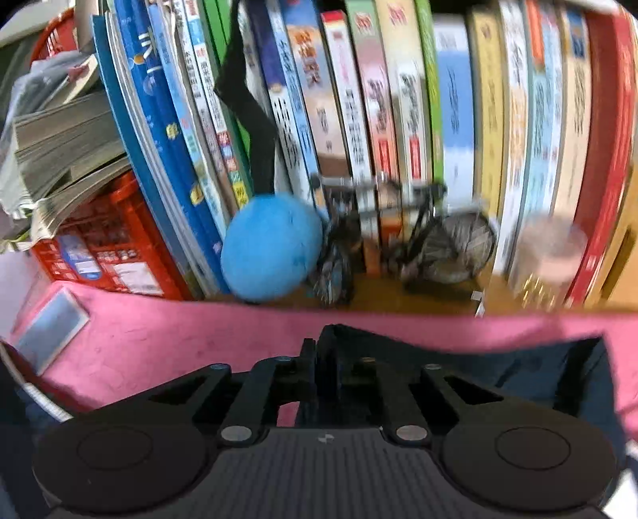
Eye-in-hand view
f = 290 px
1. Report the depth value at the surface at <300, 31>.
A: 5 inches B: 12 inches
A: 5 inches
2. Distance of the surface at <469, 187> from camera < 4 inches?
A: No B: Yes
A: No
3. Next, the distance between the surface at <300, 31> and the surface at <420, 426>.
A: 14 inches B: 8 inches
B: 8 inches
